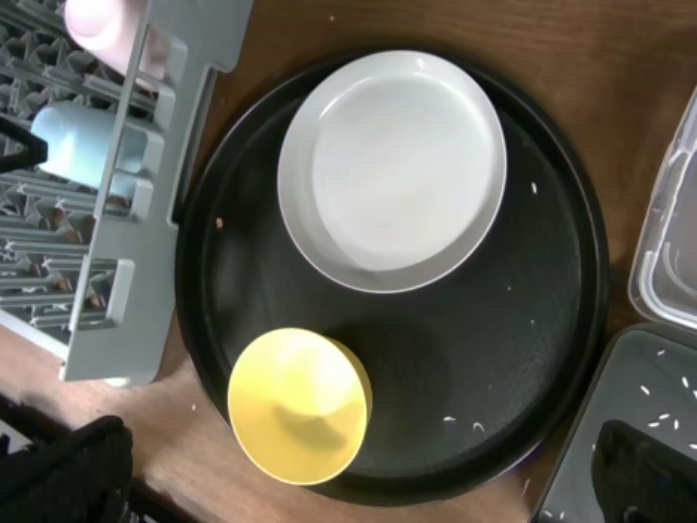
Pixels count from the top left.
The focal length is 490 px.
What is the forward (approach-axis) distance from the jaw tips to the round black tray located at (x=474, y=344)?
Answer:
Roughly 23.9 centimeters.
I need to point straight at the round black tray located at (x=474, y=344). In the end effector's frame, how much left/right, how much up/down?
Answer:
Right: 8.6 centimeters, then down: 13.6 centimeters.
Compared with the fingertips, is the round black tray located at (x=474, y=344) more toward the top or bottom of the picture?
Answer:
Top.
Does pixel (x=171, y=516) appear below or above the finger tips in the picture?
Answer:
Below.
